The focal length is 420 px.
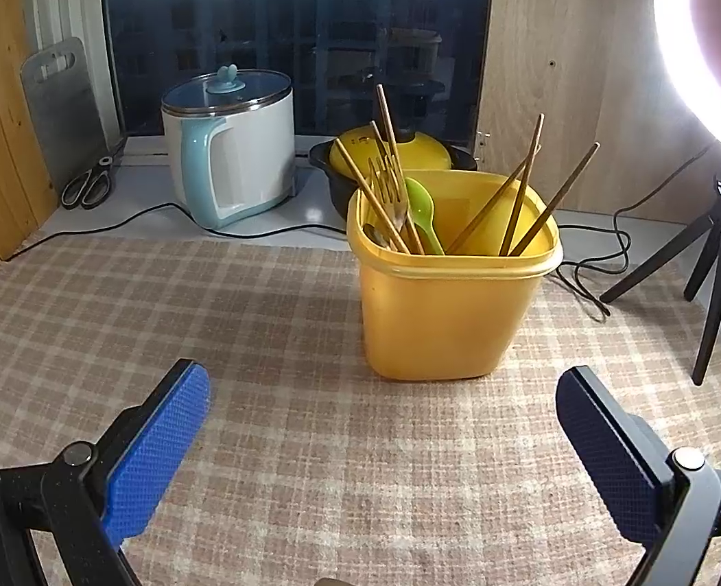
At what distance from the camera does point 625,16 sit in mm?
379

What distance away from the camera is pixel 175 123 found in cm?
41.6

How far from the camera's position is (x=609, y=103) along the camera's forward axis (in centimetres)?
45.5

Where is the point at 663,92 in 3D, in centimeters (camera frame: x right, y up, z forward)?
(42.4, 26.9, 43.0)

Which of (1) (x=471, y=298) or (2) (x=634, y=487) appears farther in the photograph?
(1) (x=471, y=298)

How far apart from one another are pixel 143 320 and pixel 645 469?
0.417 m

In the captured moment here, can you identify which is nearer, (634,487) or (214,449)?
(634,487)

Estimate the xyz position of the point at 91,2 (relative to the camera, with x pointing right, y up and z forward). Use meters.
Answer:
(-0.443, 0.445, 0.452)

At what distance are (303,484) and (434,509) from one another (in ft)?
0.306

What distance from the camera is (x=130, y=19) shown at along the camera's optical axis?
1.661ft

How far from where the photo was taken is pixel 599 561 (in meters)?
0.223

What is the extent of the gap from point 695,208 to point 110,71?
1021mm

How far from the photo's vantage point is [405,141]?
17.75 inches

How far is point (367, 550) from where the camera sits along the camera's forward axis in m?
0.245

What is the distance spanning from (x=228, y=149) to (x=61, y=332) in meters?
0.272

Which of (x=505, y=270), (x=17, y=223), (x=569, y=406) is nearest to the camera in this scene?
(x=569, y=406)

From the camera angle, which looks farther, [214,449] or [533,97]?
[533,97]

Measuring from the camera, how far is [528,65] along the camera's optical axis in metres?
0.441

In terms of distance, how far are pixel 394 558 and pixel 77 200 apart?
0.616m

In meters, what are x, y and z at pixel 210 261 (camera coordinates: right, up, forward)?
(-0.167, 0.032, 0.448)

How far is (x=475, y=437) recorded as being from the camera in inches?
12.20

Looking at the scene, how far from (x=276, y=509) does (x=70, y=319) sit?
0.294 metres

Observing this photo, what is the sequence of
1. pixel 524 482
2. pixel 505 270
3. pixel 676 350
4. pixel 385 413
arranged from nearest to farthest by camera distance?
pixel 505 270 < pixel 524 482 < pixel 385 413 < pixel 676 350
